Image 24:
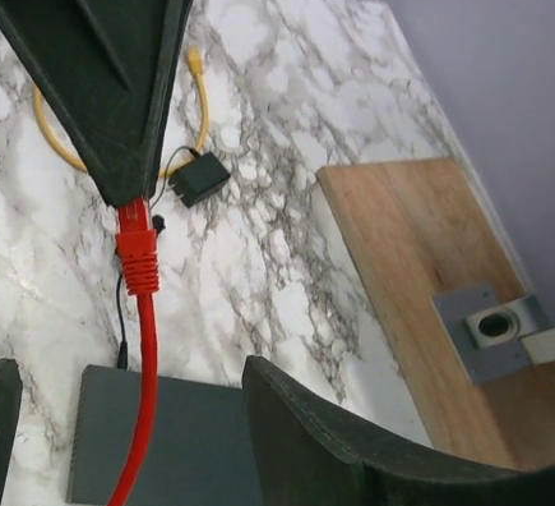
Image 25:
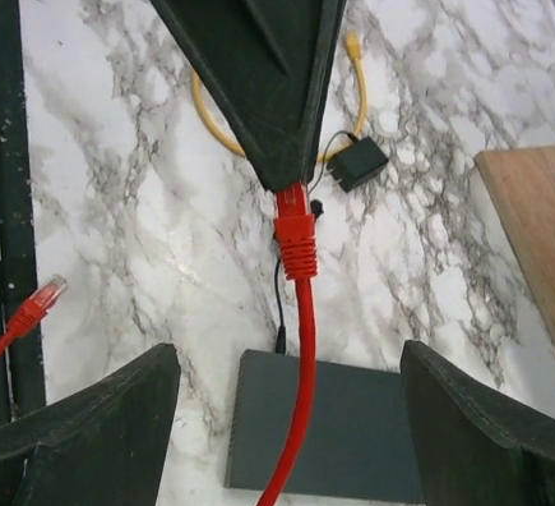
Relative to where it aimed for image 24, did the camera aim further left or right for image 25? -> Left
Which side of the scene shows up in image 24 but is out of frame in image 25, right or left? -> Right
